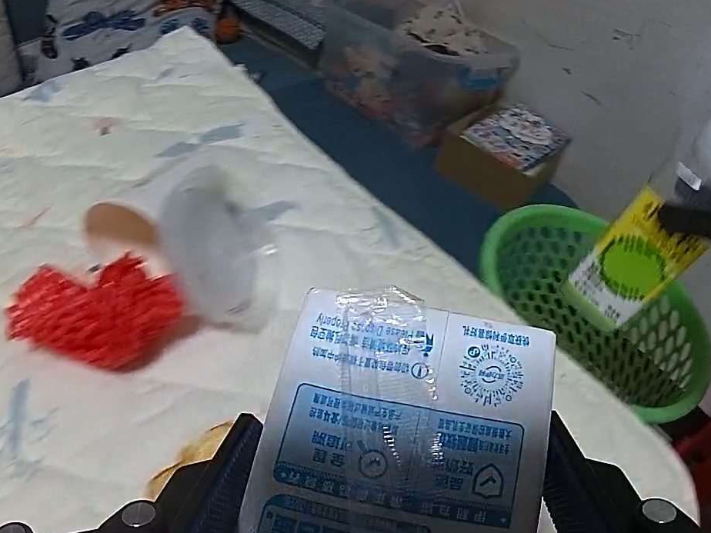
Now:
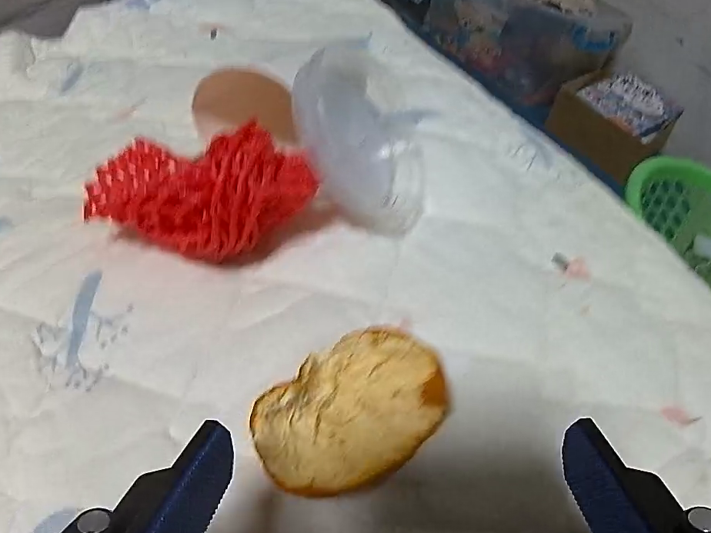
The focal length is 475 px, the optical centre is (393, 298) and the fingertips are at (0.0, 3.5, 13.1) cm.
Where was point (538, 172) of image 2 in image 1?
[384, 253]
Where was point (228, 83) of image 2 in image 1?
[109, 213]
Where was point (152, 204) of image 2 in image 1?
[60, 331]
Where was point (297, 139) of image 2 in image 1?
[166, 260]
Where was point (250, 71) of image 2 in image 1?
[125, 206]
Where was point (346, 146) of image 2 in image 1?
[208, 260]
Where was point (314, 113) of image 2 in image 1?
[177, 241]
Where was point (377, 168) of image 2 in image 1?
[236, 274]
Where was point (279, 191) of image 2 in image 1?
[153, 315]
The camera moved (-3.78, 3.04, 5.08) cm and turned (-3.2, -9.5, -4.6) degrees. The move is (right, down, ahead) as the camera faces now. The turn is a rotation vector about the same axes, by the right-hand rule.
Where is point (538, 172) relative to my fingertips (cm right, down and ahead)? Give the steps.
Match in image 1: (384, 253)
Lens distortion: too large to triangulate
Depth by eye ≈ 28.2 cm
Right of the camera ≈ 9.1 cm
Down from the camera ≈ -7.9 cm
Offset = (right, down, depth) − fingertips = (9.1, -7.9, 28.2) − (0.0, 3.5, 13.1) = (9.1, -11.4, 15.1) cm
Between the fingers? no
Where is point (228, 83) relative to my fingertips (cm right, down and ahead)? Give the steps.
Match in image 1: (109, 213)
Lens distortion: too large to triangulate
Depth by eye ≈ 20.2 cm
Right of the camera ≈ -8.0 cm
Down from the camera ≈ -10.4 cm
Offset = (right, down, depth) − fingertips = (-8.0, -10.4, 20.2) − (0.0, 3.5, 13.1) = (-8.0, -13.9, 7.1) cm
Between the fingers? no
